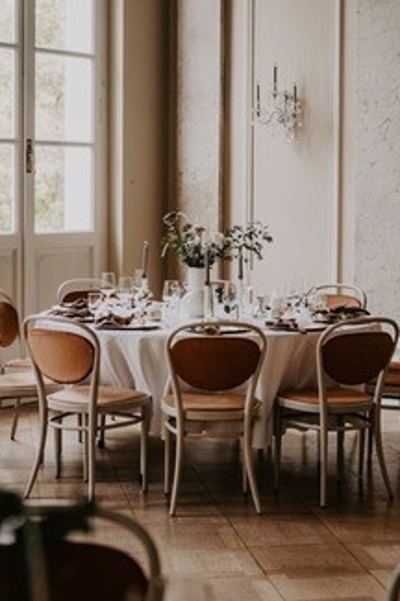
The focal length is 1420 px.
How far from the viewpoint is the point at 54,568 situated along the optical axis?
2.29 metres

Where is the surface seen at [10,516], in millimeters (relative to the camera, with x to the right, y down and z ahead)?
(-181, 206, 1368)

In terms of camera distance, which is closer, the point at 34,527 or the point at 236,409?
the point at 34,527

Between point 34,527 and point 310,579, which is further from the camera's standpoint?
point 310,579

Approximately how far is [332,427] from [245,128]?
3685mm

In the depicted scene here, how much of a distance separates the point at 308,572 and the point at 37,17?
5.29 m

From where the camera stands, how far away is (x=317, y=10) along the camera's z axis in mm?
9566

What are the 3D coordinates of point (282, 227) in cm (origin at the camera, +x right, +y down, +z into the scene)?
(57, -50, 981)

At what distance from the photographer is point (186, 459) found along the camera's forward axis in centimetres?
740

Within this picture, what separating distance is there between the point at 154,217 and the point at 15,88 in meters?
1.55

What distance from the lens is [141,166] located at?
33.2 feet

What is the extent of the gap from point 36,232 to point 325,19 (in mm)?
2393

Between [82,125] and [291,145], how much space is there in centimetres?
145

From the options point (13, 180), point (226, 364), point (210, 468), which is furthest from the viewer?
point (13, 180)

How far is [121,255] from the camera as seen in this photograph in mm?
10011

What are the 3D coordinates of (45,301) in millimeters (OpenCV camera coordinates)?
(-1029, 7, 9562)

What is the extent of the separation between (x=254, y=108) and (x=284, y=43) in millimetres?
493

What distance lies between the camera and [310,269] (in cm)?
969

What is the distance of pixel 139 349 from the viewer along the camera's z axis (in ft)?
21.9

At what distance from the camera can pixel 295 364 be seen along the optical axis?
22.1 feet

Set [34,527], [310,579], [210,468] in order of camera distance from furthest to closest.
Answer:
[210,468]
[310,579]
[34,527]

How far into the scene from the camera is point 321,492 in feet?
20.9
